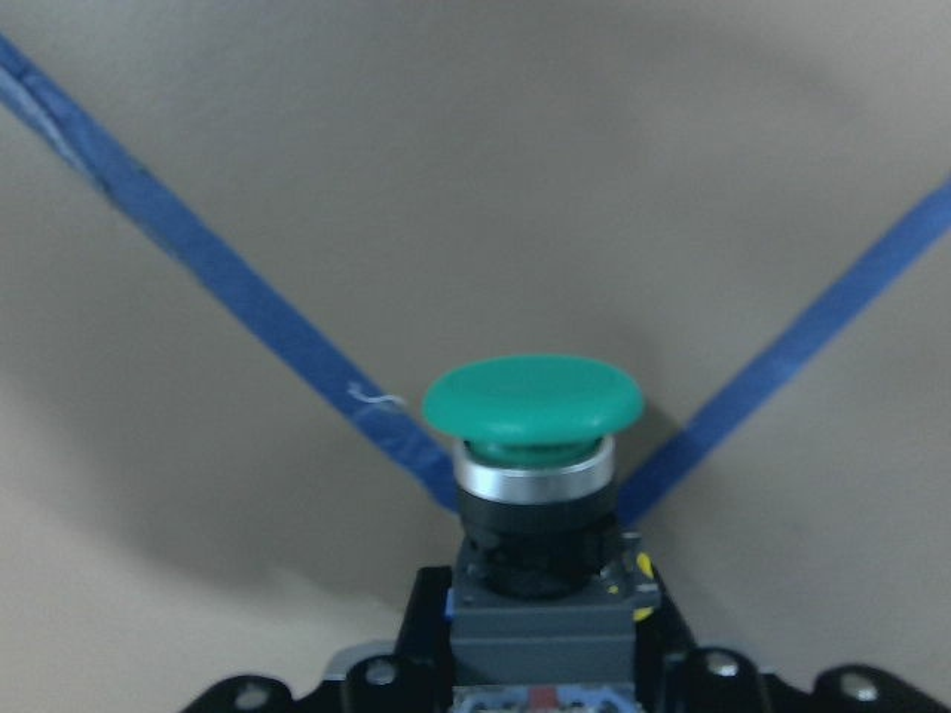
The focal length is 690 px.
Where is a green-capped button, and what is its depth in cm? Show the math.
Location: (532, 409)
Edges: (424, 411), (641, 411)
Size in the image = 641 - 424 = 217 px
Physical size: about 4.2 cm
Depth = focal length * physical size / size in the image = 690 * 4.2 / 217 = 13.4 cm
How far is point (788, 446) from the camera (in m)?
0.161
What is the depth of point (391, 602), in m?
0.160
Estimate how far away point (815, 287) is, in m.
0.155
